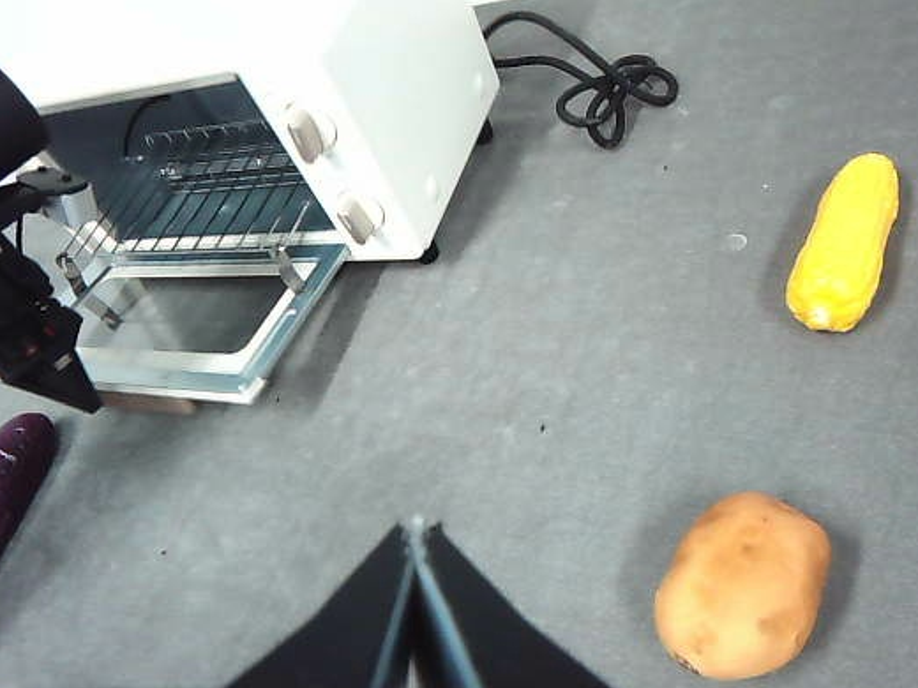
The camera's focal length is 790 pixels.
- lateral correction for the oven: left 4.9 cm
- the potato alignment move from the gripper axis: right 13.8 cm / down 12.9 cm
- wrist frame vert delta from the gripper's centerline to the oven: up 7.5 cm
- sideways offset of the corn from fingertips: right 23.7 cm
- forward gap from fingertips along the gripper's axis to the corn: 33.1 cm
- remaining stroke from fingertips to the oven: 41.1 cm
